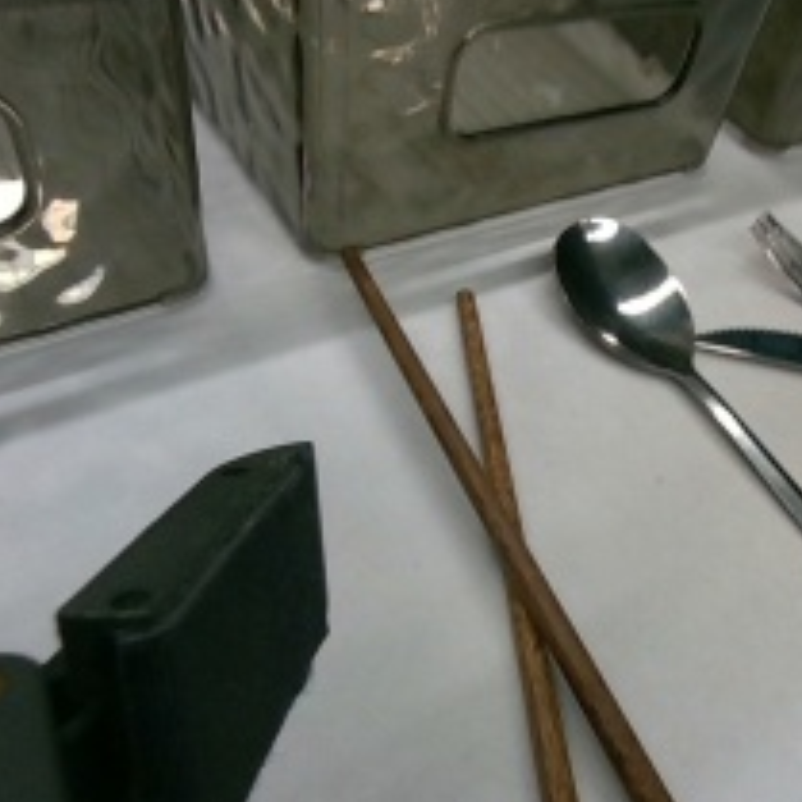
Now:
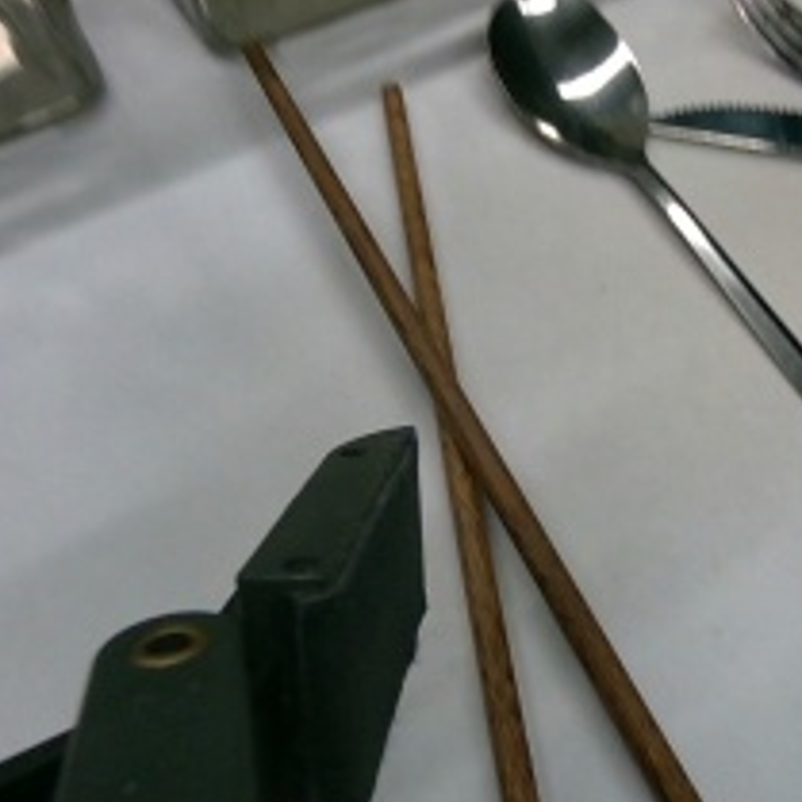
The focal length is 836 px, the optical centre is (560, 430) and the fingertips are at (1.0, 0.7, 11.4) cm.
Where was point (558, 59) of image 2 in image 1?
[616, 280]
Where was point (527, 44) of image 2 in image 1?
[590, 265]
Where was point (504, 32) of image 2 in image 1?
[569, 255]
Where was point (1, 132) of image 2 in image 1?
[110, 307]
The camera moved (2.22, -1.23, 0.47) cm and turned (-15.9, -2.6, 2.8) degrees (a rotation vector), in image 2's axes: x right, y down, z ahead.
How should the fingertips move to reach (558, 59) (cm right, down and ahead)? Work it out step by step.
Same point in image 1: (616, 280)
Lens distortion: small
With the camera's turn undone = (616, 280) rotated by (15.9, 2.6, -2.8) degrees = (648, 16)
Shift in x = 648 - 558 = 90 px
Pixels from centre = 648 - 560 = 88 px
Depth = (focal length * move right - pixels from centre * move ahead) / shift = (836 * 2.22 - 88 * 0.47) / 90 = (1855.92 - 41.36) / 90 = 1814.56 / 90 = 20.2 cm
Right of the camera = (x - centre x) * depth / focal length = (558 - 560) * 20.2 / 836 = 0.0 cm
Down from the camera = (y - centre y) * depth / focal length = (59 - 430) * 20.2 / 836 = -9.0 cm
Offset = (right, down, depth) - fingertips = (0.0, -9.0, 20.2) - (1.0, 0.7, 11.4) = (-1.0, -9.7, 8.8) cm
Between the fingers? no
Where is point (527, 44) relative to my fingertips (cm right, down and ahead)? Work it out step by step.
Same point in image 1: (590, 265)
Lens distortion: small
With the camera's turn undone = (590, 265) rotated by (15.9, 2.6, -2.8) degrees = (618, 0)
Shift in x = 618 - 527 = 91 px
Pixels from centre = 618 - 560 = 58 px
Depth = (focal length * move right - pixels from centre * move ahead) / shift = (836 * 2.22 - 58 * 0.47) / 91 = (1855.92 - 27.26) / 91 = 1828.66 / 91 = 20.1 cm
Right of the camera = (x - centre x) * depth / focal length = (527 - 560) * 20.1 / 836 = -0.8 cm
Down from the camera = (y - centre y) * depth / focal length = (44 - 430) * 20.1 / 836 = -9.3 cm
Offset = (right, down, depth) - fingertips = (-0.8, -9.3, 20.1) - (1.0, 0.7, 11.4) = (-1.8, -10.0, 8.7) cm
Between the fingers? no
